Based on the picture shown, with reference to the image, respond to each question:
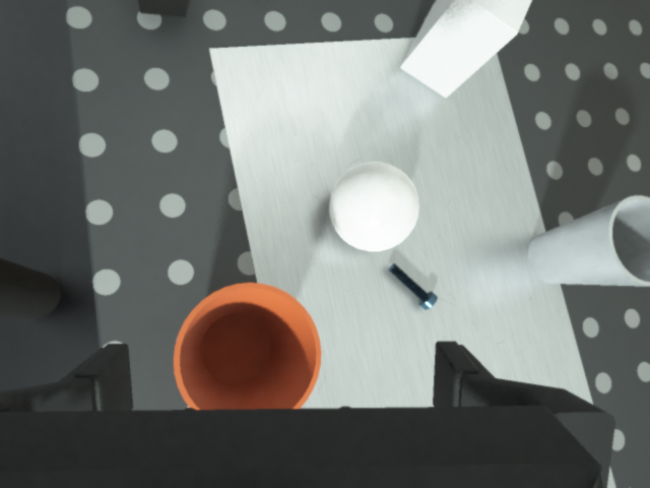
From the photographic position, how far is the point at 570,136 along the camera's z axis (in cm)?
45.9

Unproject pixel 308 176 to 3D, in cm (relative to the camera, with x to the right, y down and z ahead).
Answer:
(-1.4, -5.5, 37.6)

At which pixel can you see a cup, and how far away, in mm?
(247,351), 338 mm

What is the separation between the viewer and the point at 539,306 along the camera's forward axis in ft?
1.363

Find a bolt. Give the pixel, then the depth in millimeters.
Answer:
[414,288], 374 millimeters

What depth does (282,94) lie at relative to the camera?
0.382 metres

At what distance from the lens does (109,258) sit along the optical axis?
12.92 inches

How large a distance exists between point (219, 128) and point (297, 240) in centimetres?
10.6

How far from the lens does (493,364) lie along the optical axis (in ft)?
1.291

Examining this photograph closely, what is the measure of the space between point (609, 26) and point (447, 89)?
233 mm

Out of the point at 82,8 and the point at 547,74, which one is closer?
the point at 82,8

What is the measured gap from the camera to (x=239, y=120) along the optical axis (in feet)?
1.209

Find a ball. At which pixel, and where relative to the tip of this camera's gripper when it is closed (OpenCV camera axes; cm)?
(374,206), offset (4.7, -6.9, 16.1)

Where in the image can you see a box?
[461, 40]

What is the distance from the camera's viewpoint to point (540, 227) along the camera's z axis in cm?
43.0

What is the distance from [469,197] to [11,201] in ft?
3.001

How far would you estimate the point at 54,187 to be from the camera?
956mm

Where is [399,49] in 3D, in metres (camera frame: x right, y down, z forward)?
(0.067, -0.175, 0.420)

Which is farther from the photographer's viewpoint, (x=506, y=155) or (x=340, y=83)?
(x=506, y=155)

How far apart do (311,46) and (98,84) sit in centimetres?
17.2

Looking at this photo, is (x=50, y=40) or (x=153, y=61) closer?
(x=153, y=61)
